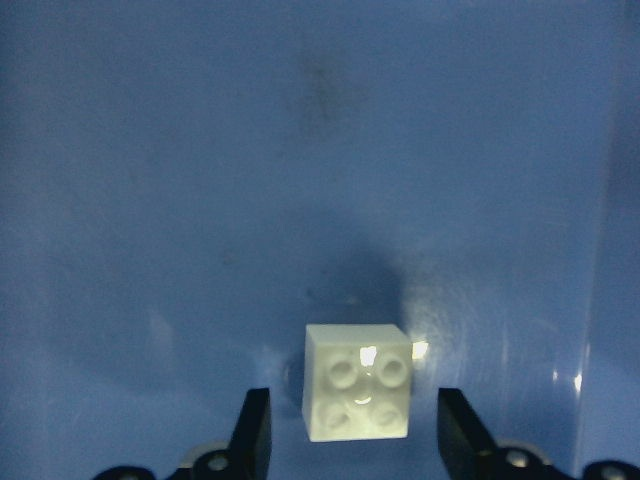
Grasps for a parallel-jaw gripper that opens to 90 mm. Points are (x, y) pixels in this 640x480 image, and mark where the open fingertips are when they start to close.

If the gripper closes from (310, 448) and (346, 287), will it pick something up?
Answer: Yes

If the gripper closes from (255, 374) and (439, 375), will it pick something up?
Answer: Yes

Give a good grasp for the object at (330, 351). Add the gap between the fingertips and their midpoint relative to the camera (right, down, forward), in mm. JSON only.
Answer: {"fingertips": [[271, 372], [426, 370]], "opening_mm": 55, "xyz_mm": [10, 46, 159]}

